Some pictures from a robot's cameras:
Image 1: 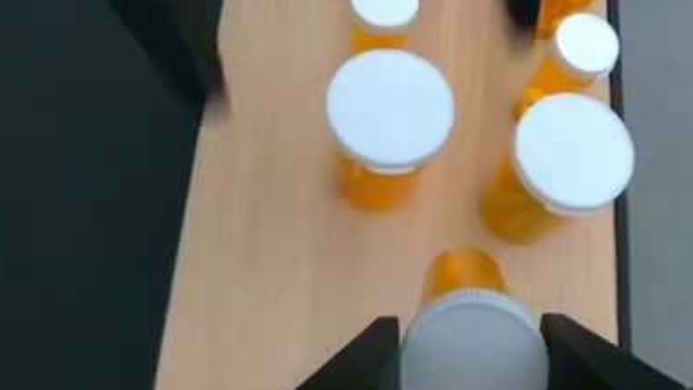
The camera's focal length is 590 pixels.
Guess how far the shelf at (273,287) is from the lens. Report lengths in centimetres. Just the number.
25.2
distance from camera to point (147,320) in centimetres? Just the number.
28.8
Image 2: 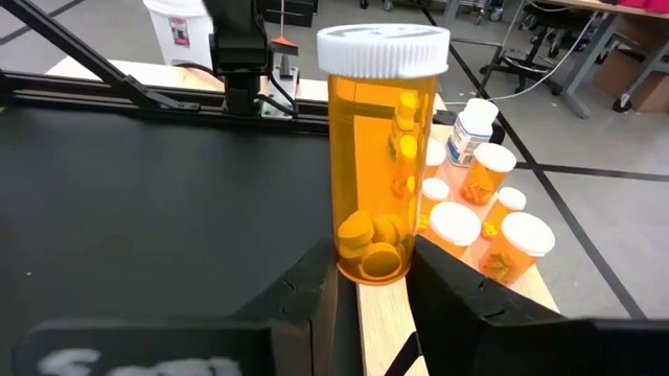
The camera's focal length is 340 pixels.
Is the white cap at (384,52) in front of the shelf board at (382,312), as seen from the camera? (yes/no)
yes
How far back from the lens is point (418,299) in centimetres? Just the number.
8.8
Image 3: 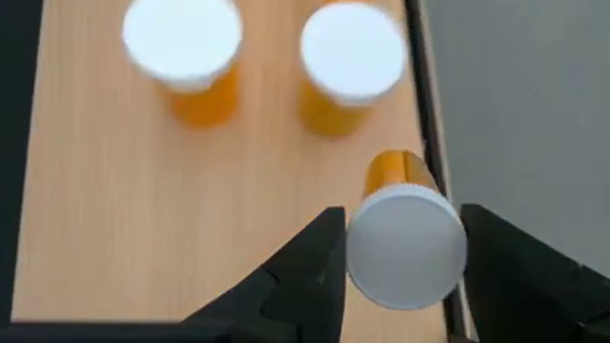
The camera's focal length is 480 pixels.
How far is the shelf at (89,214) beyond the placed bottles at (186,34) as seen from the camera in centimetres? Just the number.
4.7
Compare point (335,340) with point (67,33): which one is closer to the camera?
point (335,340)
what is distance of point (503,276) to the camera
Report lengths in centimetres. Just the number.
7.7
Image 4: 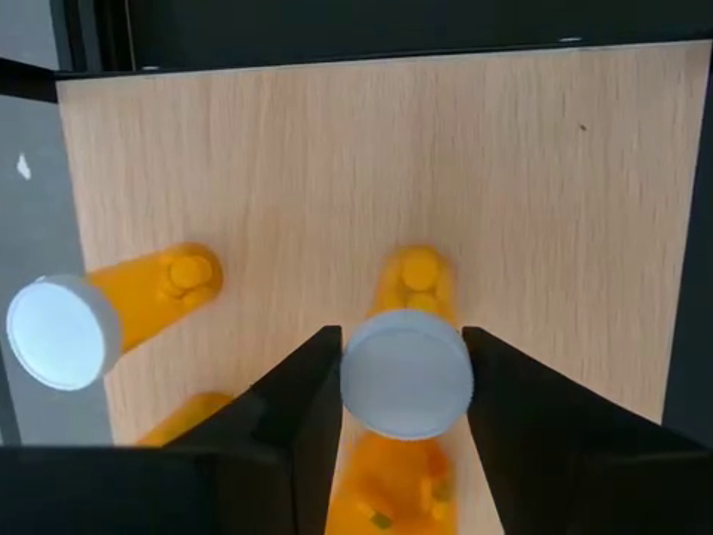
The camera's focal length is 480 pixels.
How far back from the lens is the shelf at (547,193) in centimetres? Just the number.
13.5
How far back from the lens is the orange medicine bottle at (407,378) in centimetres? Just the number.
8.7
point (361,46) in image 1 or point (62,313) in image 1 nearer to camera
point (361,46) in image 1
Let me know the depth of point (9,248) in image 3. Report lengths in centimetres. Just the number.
27.1
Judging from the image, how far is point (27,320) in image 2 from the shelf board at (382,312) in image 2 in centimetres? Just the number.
31.8
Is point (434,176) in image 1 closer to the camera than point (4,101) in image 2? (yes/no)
yes
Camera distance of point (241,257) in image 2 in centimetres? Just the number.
37.4
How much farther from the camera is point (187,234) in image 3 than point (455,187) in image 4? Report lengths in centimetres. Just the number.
9.7
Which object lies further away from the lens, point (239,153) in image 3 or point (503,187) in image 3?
point (503,187) in image 3
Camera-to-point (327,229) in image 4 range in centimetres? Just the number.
14.9
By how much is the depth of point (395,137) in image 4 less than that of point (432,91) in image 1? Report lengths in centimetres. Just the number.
6.9
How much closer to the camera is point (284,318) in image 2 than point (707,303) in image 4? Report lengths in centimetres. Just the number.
11.7
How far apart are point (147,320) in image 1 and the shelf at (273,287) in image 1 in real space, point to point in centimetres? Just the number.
7.7
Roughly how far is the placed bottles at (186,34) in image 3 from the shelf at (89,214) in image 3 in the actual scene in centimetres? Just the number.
10.3
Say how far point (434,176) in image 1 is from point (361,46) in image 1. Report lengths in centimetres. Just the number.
6.8
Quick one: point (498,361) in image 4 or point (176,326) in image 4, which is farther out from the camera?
point (176,326) in image 4
